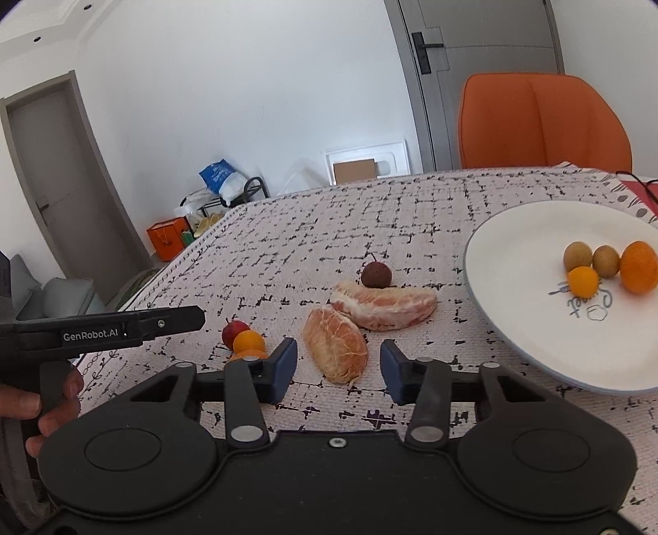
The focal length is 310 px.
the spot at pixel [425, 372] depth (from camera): 0.09 metres
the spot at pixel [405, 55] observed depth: 1.26 metres
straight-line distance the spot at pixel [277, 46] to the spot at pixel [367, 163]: 0.88 metres
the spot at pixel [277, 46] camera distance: 1.37 metres
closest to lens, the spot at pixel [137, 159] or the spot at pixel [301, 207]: the spot at pixel [301, 207]
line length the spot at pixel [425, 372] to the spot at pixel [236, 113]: 2.01 metres
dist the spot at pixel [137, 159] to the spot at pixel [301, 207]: 2.38 metres
